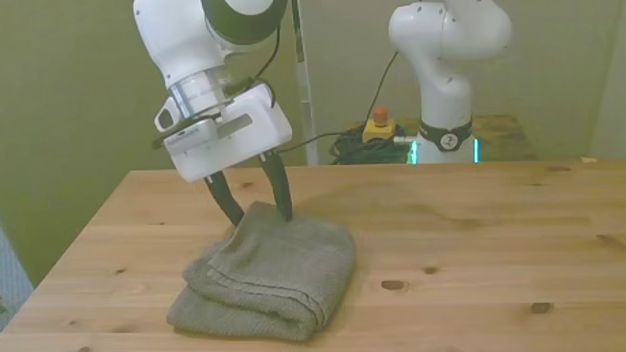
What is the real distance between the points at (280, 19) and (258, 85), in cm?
8.7
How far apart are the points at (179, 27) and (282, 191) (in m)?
0.245
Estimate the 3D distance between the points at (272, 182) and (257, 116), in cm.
9.2
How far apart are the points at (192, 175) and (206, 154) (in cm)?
4.7
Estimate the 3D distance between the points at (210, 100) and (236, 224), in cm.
18.7
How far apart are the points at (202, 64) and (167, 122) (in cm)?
10.3
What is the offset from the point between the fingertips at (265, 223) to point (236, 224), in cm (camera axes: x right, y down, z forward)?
-4.4, 0.2, 1.1
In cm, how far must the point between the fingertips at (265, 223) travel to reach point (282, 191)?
6.4
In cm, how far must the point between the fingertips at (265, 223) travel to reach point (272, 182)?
7.7
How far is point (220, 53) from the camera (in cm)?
71.9
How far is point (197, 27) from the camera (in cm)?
69.1
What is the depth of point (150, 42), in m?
0.684
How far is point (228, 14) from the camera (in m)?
0.619
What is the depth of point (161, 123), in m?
0.744
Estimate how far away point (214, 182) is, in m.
0.772
